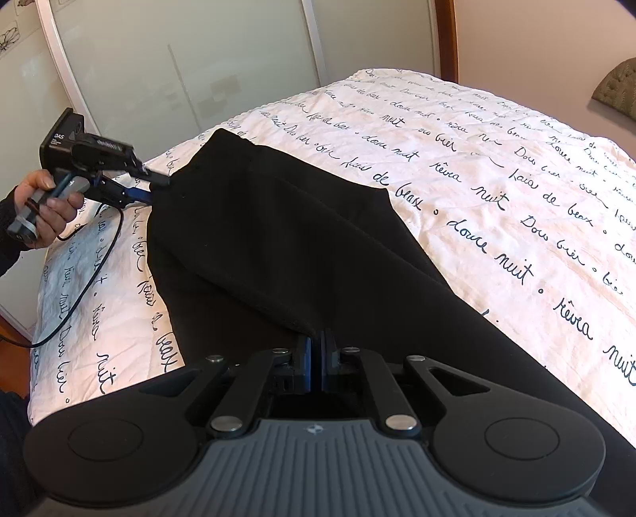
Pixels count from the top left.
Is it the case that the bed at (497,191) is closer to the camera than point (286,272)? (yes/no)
no

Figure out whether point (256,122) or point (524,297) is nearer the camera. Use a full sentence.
Comparing how far point (524,297) and point (256,122) are from the camera, the nearer is point (524,297).

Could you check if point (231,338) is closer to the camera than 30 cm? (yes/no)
yes

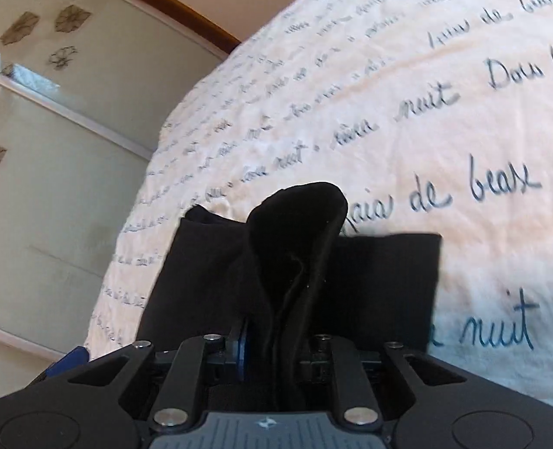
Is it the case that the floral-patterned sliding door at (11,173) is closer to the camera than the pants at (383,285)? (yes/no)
no

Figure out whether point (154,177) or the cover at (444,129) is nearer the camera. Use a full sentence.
Comparing how far the cover at (444,129) and point (154,177) are from the camera, the nearer is the cover at (444,129).

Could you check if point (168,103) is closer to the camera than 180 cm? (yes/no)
yes

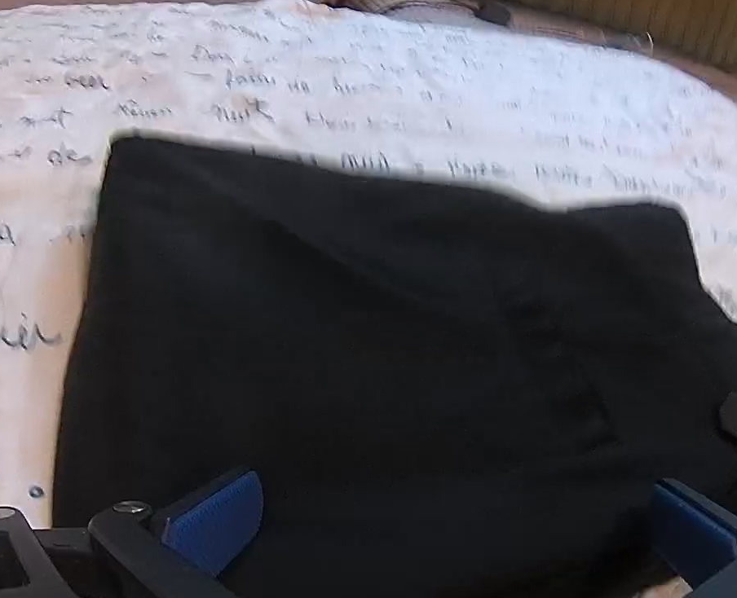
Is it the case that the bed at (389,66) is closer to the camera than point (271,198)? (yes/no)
no

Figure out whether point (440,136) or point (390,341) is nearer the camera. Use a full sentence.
Comparing how far point (390,341) and point (440,136) are from the camera, the nearer is point (390,341).

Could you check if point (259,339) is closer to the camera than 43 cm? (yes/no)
yes

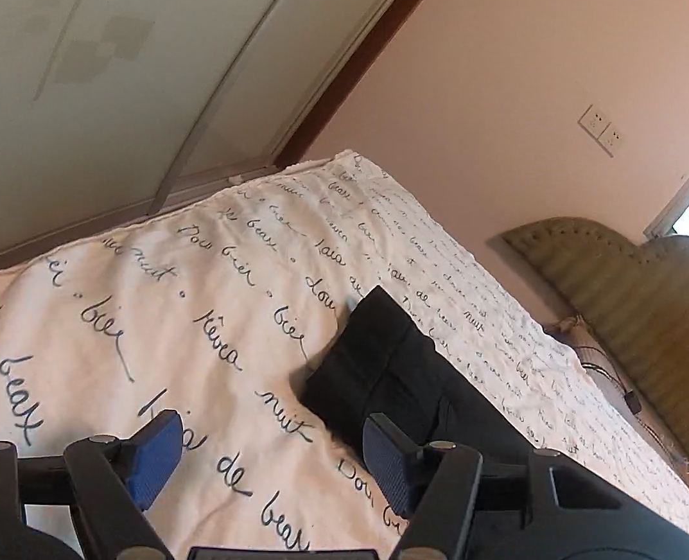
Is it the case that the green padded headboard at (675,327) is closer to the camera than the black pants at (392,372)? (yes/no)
no

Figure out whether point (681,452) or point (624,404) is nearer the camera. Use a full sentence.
Comparing how far point (624,404) and point (681,452) are from the camera, the nearer is point (624,404).

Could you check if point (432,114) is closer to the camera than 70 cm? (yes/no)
no

